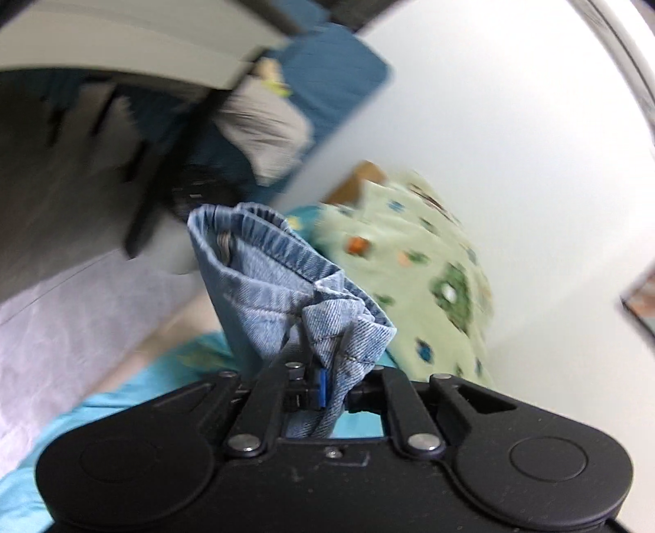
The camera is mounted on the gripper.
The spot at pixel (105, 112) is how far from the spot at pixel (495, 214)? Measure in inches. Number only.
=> 63
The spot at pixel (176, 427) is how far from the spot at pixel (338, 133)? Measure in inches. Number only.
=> 48
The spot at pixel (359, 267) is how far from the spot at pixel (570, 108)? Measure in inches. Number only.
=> 46
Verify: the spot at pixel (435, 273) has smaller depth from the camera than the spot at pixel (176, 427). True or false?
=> false
